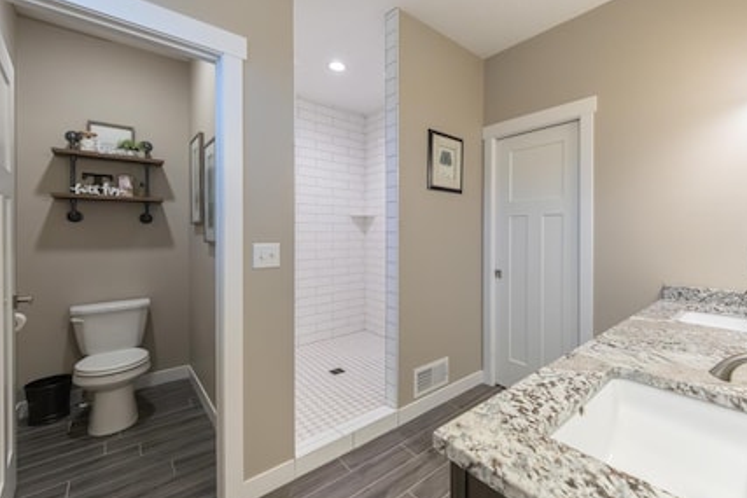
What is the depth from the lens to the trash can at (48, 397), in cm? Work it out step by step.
Opposite edges: (48, 376), (48, 424)
Actual span across the view ≈ 29.1 cm
Span in the image = 424 - 376 = 48 px
Focal length ≈ 360 px
Depth = focal length × actual span / span in the image = 360 × 29.1 / 48 = 218.2 cm
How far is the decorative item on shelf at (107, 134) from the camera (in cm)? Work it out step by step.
Opposite edges: (86, 130), (135, 138)
Actual span across the view ≈ 35.3 cm
Span in the image = √((135 - 86)² + (138 - 130)²) = 50 px
Depth = focal length × actual span / span in the image = 360 × 35.3 / 50 = 254.2 cm
